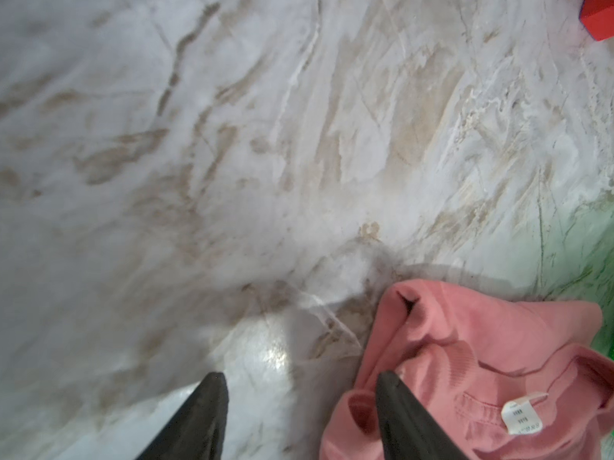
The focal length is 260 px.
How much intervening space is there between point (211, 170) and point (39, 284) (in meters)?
0.058

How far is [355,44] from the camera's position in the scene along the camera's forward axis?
0.342 feet

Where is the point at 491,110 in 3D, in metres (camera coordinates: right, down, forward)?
(0.100, -0.061, 0.143)

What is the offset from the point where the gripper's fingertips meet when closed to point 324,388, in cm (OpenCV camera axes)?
(0.9, 2.0, 3.1)

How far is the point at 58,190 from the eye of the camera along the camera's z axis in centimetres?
7.3

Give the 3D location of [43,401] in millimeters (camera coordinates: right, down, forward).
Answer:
(-83, 50, 79)

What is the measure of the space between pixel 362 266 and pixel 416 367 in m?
0.046

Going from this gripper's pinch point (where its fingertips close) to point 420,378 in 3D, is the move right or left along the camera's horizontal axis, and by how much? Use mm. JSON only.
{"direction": "right", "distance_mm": 50}

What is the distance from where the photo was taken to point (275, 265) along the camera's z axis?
0.104 m

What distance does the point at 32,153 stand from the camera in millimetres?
70

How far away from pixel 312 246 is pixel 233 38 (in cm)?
7.5

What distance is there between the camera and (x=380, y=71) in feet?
0.363

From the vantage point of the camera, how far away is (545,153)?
0.170 metres

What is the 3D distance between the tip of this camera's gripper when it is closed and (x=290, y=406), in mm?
35

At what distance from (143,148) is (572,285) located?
314mm

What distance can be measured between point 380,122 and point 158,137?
87 mm

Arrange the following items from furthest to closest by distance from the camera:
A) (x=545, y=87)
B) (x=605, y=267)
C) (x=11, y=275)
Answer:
(x=605, y=267)
(x=545, y=87)
(x=11, y=275)

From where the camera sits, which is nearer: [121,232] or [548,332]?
[121,232]

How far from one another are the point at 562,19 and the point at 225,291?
0.234 meters

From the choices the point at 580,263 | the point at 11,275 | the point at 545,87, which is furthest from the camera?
the point at 580,263

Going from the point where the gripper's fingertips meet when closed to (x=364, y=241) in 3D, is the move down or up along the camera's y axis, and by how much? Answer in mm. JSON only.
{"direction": "up", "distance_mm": 48}

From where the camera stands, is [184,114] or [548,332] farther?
[548,332]

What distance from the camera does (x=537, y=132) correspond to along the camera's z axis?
16.3cm

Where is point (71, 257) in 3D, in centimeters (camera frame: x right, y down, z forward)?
(-7.1, 0.8, 7.7)

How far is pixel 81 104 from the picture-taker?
0.073 meters

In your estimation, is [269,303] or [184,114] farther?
[269,303]

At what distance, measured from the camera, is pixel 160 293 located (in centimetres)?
8.8
